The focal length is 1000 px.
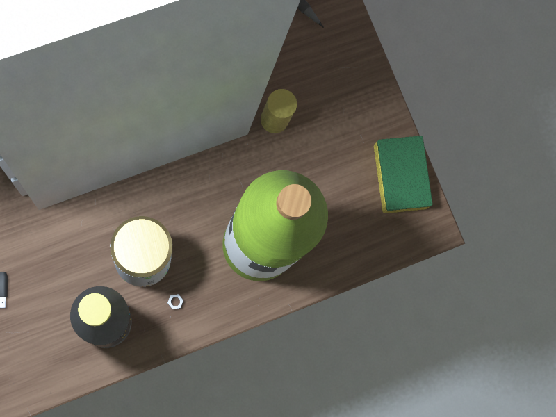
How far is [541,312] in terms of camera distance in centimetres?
192.9

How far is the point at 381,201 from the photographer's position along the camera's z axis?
1.226 metres

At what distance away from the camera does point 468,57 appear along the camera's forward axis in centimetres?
199.7

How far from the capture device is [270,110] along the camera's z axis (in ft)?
3.790

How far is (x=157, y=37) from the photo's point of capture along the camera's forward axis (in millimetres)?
741

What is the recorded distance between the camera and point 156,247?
1.066 metres

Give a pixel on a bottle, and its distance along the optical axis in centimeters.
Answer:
(101, 317), 94.0 centimeters

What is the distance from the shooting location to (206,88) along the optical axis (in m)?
0.938

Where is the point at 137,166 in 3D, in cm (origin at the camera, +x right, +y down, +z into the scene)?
(-16.3, -4.9, 115.6)

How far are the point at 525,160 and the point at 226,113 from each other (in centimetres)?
105.4

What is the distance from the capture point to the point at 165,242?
3.506 feet

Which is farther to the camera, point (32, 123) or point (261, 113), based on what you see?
point (261, 113)

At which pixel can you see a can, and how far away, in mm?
[142, 251], 1064 mm

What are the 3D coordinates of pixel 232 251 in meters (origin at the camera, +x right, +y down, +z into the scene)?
(-0.050, 0.047, 1.103)

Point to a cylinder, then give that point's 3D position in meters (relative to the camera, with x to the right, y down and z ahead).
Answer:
(278, 110), at (0.000, -0.113, 1.156)

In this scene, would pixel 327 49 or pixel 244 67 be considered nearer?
pixel 244 67

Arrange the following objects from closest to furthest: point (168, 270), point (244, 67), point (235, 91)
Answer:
1. point (244, 67)
2. point (235, 91)
3. point (168, 270)

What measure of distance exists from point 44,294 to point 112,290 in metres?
0.165

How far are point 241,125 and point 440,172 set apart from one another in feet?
2.850

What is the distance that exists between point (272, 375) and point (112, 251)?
84.3cm
